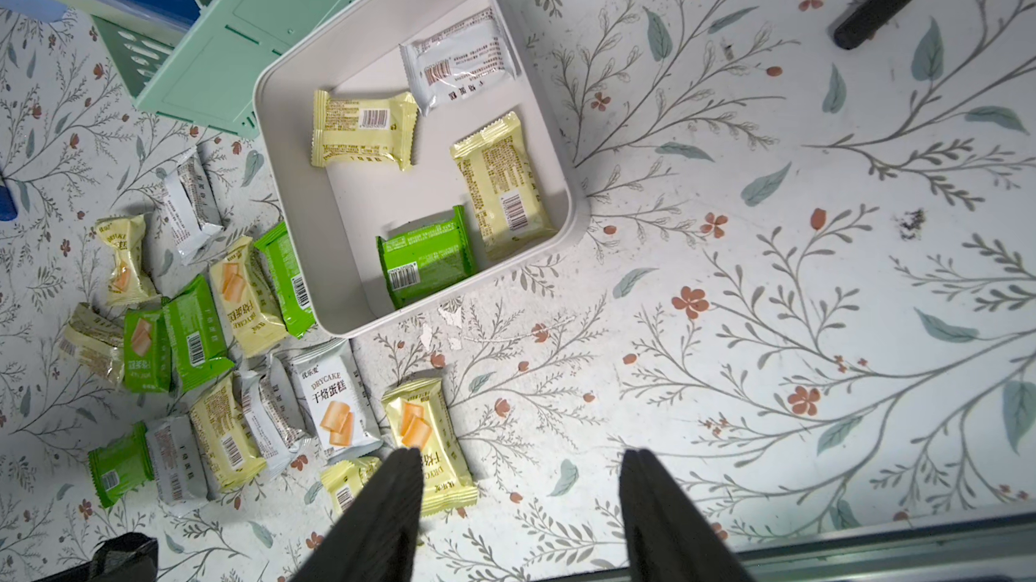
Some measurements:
- Using the usual image convention with the origin at the top-left corner, which has a greater row index: the green packet at (426, 257) or the white packet at (463, 58)?
- the green packet
- With pixel rows counted downward from the top edge, which has the larger row number, the green packet at (426, 257) or the yellow packet at (361, 129)?
- the green packet
- Is a left pan the correct fix for the yellow packet at (361, 129) being off-centre?
- yes
